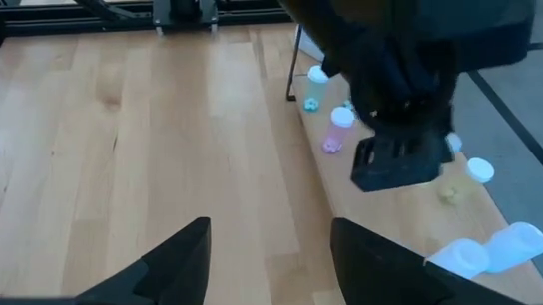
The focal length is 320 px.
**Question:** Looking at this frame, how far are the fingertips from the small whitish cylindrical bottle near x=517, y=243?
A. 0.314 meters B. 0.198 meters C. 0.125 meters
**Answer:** A

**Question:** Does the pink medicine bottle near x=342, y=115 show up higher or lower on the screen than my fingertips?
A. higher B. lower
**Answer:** A

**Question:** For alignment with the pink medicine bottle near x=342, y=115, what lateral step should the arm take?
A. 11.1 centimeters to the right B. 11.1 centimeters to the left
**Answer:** A

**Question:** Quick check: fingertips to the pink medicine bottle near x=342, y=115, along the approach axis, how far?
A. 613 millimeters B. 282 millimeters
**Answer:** B

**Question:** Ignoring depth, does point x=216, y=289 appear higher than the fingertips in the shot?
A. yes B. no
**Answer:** B

